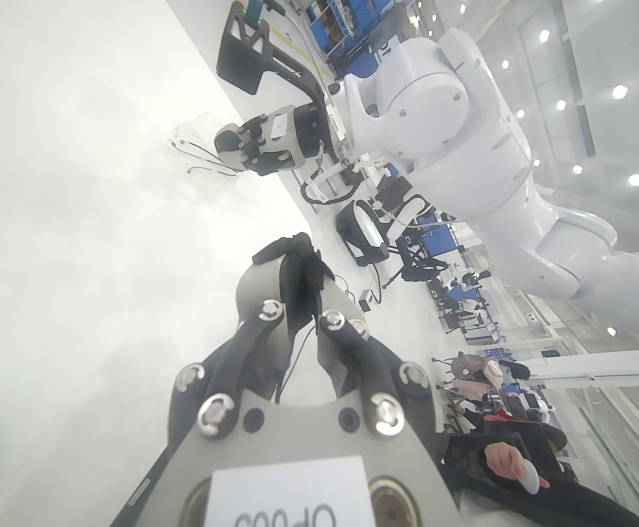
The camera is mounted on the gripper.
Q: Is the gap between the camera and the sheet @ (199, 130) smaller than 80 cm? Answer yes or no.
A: Yes
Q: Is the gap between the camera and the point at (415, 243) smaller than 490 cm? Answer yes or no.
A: Yes
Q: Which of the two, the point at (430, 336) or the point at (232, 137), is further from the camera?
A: The point at (430, 336), by depth.
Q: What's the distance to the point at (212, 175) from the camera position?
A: That's 36.0 cm.
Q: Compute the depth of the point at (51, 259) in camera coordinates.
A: Maybe 18.6 cm.
